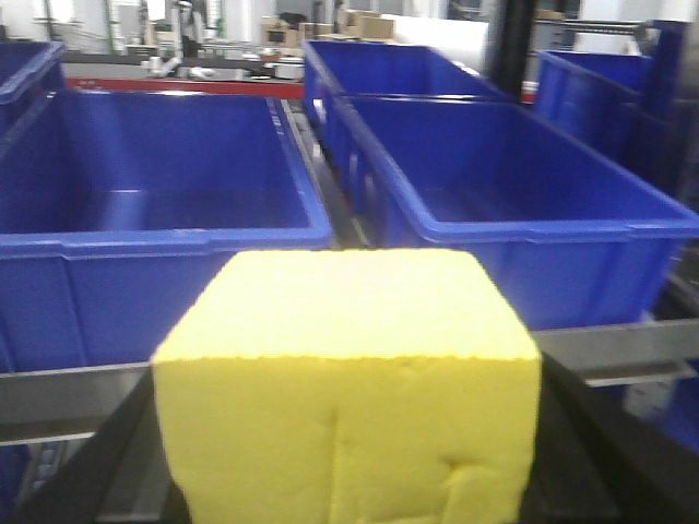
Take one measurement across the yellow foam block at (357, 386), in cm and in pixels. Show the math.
Physical span ≈ 5.5 cm
Edges: (154, 386), (540, 386)
Span in the image = 540 - 154 = 386 px
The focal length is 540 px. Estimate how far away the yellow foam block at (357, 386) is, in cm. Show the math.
Distance from the camera = focal length · physical span / span in the image = 540 · 5.5 / 386 = 7.7 cm
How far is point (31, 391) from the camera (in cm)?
56.6
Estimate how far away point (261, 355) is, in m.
0.07
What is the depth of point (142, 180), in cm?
91.0
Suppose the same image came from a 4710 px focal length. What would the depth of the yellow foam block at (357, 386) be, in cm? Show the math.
Distance from the camera = focal length · physical span / span in the image = 4710 · 5.5 / 386 = 67.1 cm
